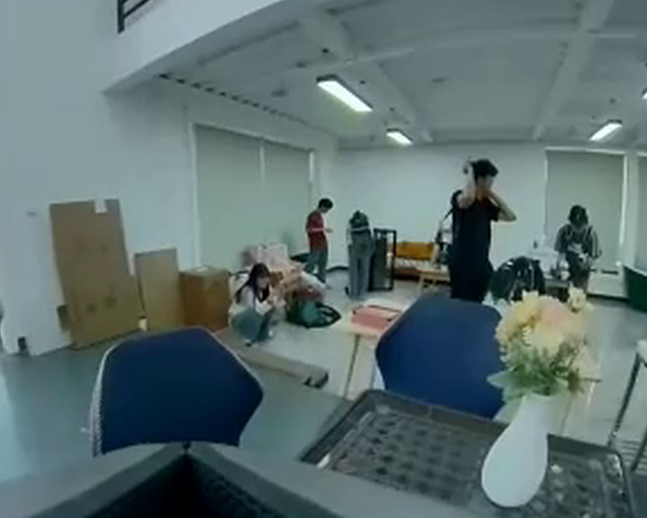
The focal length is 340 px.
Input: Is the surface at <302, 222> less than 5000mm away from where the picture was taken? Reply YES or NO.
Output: NO
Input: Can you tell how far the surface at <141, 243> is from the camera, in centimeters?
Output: 322.8cm
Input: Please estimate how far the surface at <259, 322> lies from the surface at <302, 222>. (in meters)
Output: 3.355m
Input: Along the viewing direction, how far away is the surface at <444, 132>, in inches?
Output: 257.2in
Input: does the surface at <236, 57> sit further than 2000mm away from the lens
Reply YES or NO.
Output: YES
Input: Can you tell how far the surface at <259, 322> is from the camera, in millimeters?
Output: 3451mm
